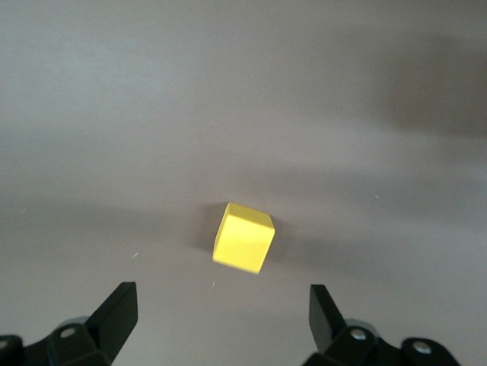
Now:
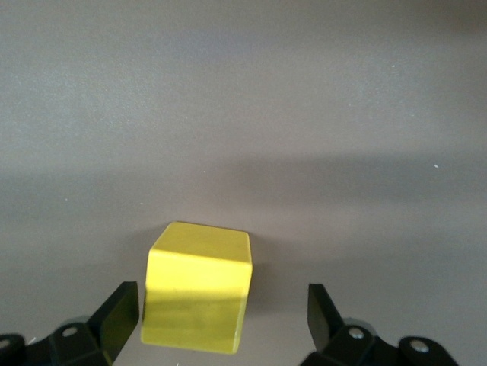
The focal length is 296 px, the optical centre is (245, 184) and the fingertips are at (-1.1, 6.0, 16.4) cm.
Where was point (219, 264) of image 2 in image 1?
[259, 227]
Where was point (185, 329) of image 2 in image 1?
[236, 256]
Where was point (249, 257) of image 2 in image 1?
[272, 226]
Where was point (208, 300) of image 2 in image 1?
[250, 244]
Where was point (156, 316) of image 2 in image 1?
[222, 247]
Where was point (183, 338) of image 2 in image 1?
[234, 261]
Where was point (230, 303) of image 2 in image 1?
[261, 247]
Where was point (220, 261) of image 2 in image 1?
[259, 226]
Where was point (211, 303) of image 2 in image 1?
[251, 245]
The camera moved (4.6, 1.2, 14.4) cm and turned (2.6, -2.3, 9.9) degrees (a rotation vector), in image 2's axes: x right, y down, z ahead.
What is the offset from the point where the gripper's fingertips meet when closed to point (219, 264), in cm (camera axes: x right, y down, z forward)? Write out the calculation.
Match in image 1: (259, 227)
Lens distortion: small
Corrected for the turn = (259, 227) rotated by (-2.6, 2.3, -9.9) degrees = (279, 237)
Parallax in x = 279 - 219 = 60 px
Pixels from centre = 279 - 245 = 34 px
Depth = (focal length · move right - pixels from centre · move ahead) / parallax = (296 · 4.6 - 34 · 14.4) / 60 = (1361.6 - 489.6) / 60 = 872 / 60 = 14.5 cm
Right of the camera = (x - centre x) · depth / focal length = (219 - 245) · 14.5 / 296 = -1.3 cm
Down from the camera = (y - centre y) · depth / focal length = (264 - 184) · 14.5 / 296 = 3.9 cm
From the fingertips = (right, down, depth) - fingertips = (-1.3, 3.9, 14.5) - (-1.1, 6.0, 16.4) = (-0.2, -2.1, -1.9) cm
Between the fingers? no
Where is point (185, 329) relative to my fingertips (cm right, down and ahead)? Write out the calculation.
Match in image 1: (236, 256)
Lens distortion: small
Corrected for the turn = (236, 256) rotated by (-2.6, 2.3, -9.9) degrees = (262, 270)
Parallax in x = 262 - 185 = 77 px
Pixels from centre = 262 - 245 = 17 px
Depth = (focal length · move right - pixels from centre · move ahead) / parallax = (296 · 4.6 - 17 · 14.4) / 77 = (1361.6 - 244.8) / 77 = 1116.8 / 77 = 14.5 cm
Right of the camera = (x - centre x) · depth / focal length = (185 - 245) · 14.5 / 296 = -2.9 cm
Down from the camera = (y - centre y) · depth / focal length = (329 - 184) · 14.5 / 296 = 7.1 cm
From the fingertips = (right, down, depth) - fingertips = (-2.9, 7.1, 14.5) - (-1.1, 6.0, 16.4) = (-1.8, 1.1, -1.9) cm
Between the fingers? yes
